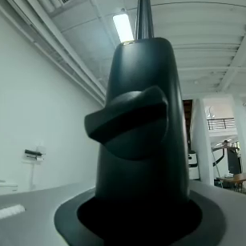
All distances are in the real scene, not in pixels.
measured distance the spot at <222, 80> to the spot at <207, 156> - 1.79 m
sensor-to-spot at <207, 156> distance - 2.19 m
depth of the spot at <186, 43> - 1.50 m
